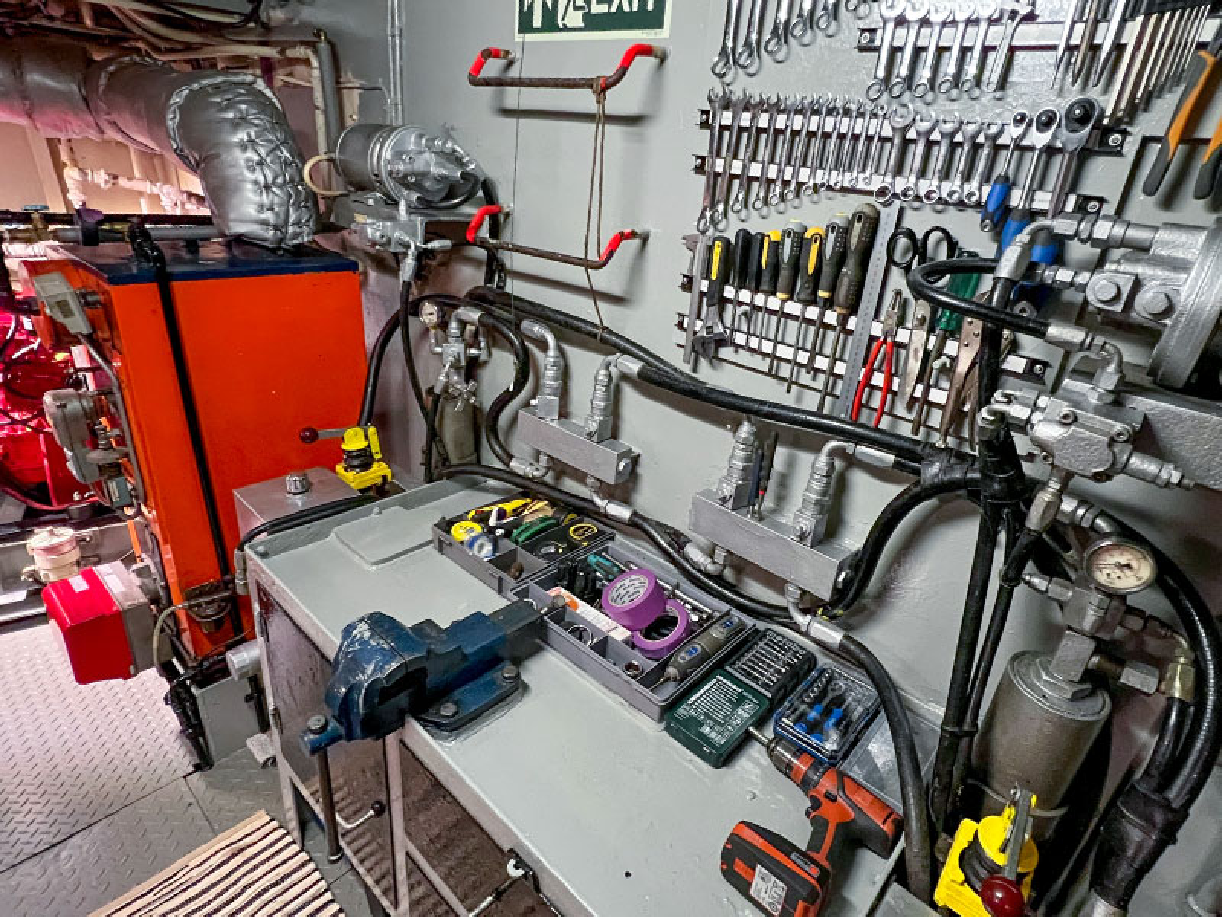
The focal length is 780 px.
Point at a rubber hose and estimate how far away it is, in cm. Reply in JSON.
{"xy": [637, 523], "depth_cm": 157.2}
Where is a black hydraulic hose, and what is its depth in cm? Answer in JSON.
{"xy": [187, 392], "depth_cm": 175.2}
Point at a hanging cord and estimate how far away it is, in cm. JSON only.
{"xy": [588, 202], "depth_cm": 154.9}
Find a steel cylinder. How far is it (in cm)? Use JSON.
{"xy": [1037, 731], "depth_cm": 101.5}
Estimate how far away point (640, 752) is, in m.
1.190
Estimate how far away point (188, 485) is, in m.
1.827
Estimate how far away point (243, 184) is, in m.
1.837
